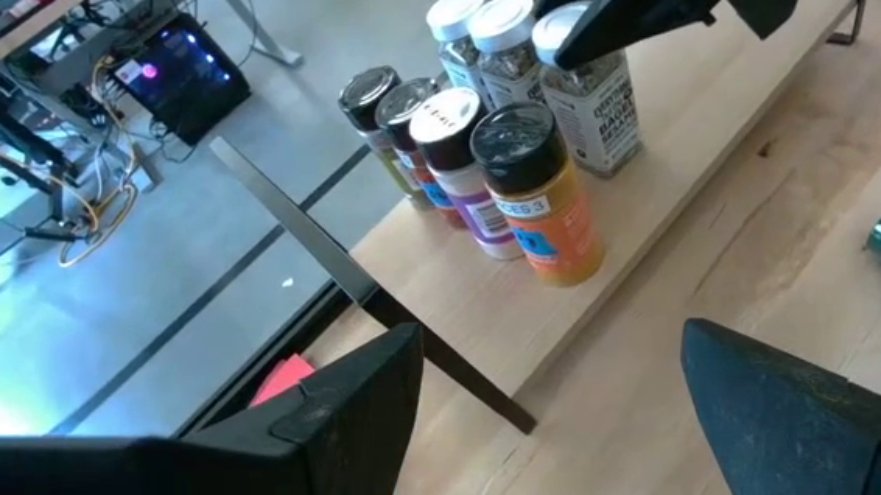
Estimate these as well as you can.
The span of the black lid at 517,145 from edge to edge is 1.5 in.
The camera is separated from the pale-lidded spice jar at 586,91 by 11.3 in.
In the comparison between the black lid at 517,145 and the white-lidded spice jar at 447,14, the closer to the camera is the black lid.
